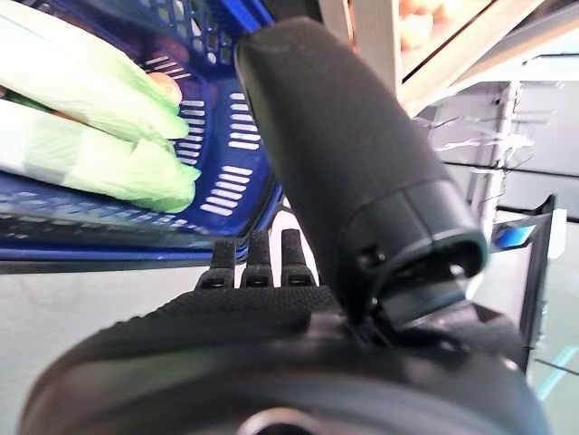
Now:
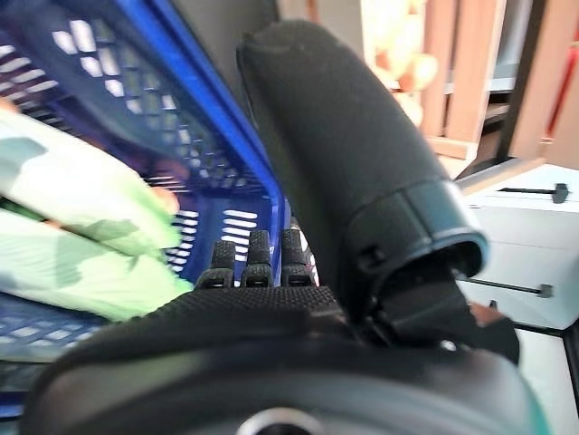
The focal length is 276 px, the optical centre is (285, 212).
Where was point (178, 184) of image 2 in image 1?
[177, 66]
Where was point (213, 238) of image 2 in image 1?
[221, 127]
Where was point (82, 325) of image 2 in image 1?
[96, 203]
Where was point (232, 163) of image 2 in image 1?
[221, 29]
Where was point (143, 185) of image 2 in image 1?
[140, 72]
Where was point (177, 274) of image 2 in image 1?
[193, 166]
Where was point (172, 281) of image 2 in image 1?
[177, 165]
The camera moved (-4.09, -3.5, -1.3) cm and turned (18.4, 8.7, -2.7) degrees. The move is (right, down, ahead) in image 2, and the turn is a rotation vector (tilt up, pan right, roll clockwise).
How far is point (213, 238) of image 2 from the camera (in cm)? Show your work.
Same point in image 1: (221, 127)
Lens distortion: small
Without the rotation = (221, 127) rotated by (-18.4, -8.7, 2.7) degrees = (181, 213)
Shift in x = 181 - 213 = -32 px
Pixels from centre = 181 - 285 = -104 px
Depth = (focal length × move right - pixels from centre × move ahead) / shift = (276 × (-4.09) - (-104) × (-1.3)) / (-32) = (-1128.84 - 135.2) / (-32) = -1264.04 / (-32) = 39.5 cm
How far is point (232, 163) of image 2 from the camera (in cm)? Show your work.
Same point in image 1: (221, 29)
Lens distortion: small
Without the rotation = (221, 29) rotated by (-18.4, -8.7, 2.7) degrees = (193, 129)
Shift in x = 193 - 232 = -39 px
Pixels from centre = 193 - 285 = -92 px
Depth = (focal length × move right - pixels from centre × move ahead) / shift = (276 × (-4.09) - (-92) × (-1.3)) / (-39) = (-1128.84 - 119.6) / (-39) = -1248.44 / (-39) = 32.0 cm
